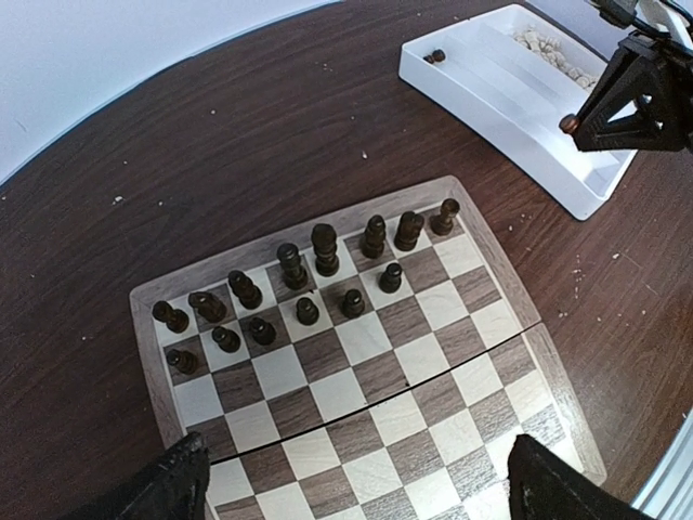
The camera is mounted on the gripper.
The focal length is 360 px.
(1) Which has the lower depth value, the point at 218,263 or the point at 579,232? Answer in a sentence.
Solution: Checking the point at 218,263 against the point at 579,232, the one with less depth is the point at 218,263.
(2) Between the point at 218,263 and the point at 253,479, how far is it? A rough figure will do. Answer in a sentence.
Solution: Between the point at 253,479 and the point at 218,263, the distance is 16 centimeters.
(3) How far into the scene is the point at 428,382, counting from the camera? A rough figure will do. Answer in a sentence.
Solution: The depth of the point at 428,382 is 23 centimeters.
(4) Along the viewing direction, how far away is the point at 253,479? A rough figure will do. Answer in a sentence.
Solution: The point at 253,479 has a depth from the camera of 20 centimeters.
(5) Can you tell me whether the point at 525,25 or the point at 301,481 is closer to the camera? Answer in a sentence.
Solution: Of the point at 301,481 and the point at 525,25, the one nearer the lens is the point at 301,481.
(6) What's the distance between the point at 579,232 and the point at 525,25? A rough figure will do. Answer in a sentence.
Solution: The direct distance between the point at 579,232 and the point at 525,25 works out to 36 centimeters.
